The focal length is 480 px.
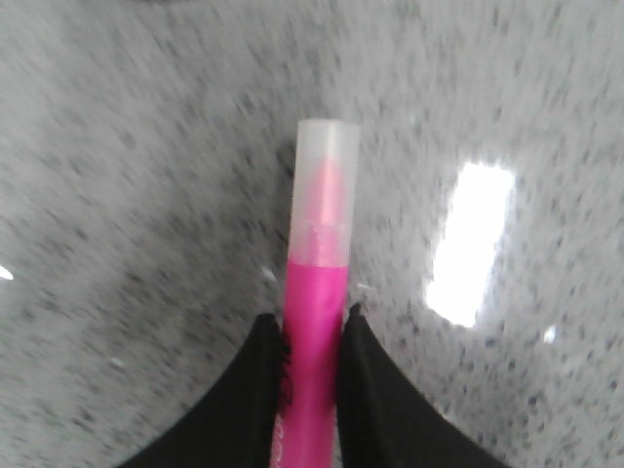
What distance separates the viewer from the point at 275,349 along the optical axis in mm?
96

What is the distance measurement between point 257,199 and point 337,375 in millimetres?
71

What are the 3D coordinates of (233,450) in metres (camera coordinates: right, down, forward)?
(-0.010, 0.031, 0.063)

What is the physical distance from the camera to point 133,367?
161mm

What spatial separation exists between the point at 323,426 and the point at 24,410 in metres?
0.119

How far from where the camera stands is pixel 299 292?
10.2 centimetres

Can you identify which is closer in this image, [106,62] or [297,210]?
[297,210]

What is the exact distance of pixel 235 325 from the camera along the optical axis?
0.522 ft

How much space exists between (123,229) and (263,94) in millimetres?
65

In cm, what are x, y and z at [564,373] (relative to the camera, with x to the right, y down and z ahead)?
(7.8, 5.0, 15.1)

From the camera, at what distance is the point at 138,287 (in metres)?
0.162

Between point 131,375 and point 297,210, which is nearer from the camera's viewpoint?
point 297,210

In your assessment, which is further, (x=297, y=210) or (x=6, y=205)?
(x=6, y=205)

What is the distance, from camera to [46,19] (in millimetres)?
165

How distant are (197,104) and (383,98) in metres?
0.062

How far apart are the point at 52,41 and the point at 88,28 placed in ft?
0.044

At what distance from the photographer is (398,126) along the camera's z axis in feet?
0.511

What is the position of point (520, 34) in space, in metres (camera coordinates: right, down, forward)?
(0.065, -0.057, 0.153)

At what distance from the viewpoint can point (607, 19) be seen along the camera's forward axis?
0.151 meters

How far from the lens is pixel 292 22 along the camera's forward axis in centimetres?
15.8

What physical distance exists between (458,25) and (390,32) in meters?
0.022
